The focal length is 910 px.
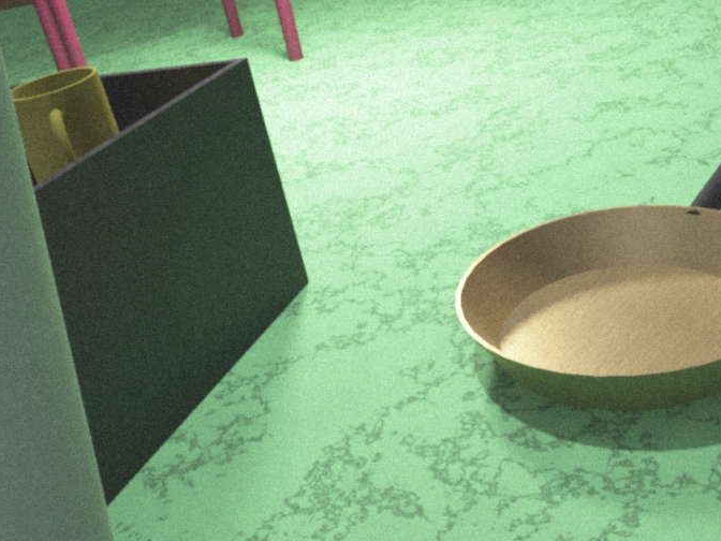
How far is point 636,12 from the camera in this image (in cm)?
144.4

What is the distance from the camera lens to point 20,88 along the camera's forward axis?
74.5 centimetres

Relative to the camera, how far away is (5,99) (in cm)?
25.0

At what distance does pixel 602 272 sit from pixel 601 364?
132mm

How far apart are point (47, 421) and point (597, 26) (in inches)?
51.90

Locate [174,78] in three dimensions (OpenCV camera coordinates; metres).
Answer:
(-0.165, -0.169, 0.797)

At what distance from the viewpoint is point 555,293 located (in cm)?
74.1

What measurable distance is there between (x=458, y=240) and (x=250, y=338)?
227mm

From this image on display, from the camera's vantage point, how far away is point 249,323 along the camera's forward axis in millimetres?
775

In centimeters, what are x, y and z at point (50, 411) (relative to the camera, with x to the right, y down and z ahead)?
(-9.1, 4.1, 26.3)

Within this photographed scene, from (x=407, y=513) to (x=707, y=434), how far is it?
190mm

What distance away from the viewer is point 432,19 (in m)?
1.72

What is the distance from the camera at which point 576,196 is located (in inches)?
35.46

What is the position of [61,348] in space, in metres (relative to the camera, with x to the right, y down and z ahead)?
(-0.089, 0.023, 0.269)

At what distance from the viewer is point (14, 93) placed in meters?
0.74

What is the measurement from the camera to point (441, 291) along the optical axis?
2.600 ft

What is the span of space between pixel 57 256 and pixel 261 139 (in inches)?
10.07
